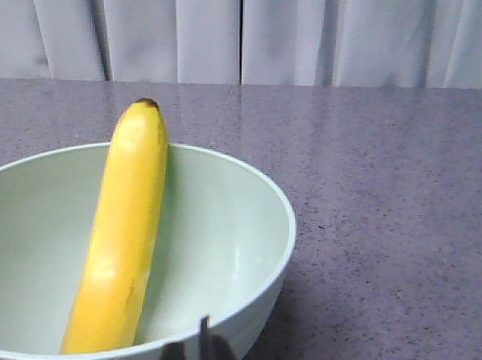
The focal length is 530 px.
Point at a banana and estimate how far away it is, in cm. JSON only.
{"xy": [122, 237], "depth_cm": 31.5}
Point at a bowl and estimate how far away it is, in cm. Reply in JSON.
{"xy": [7, 260], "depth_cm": 33.6}
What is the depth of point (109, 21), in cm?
73.5
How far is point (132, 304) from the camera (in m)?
0.307
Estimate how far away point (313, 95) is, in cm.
69.8
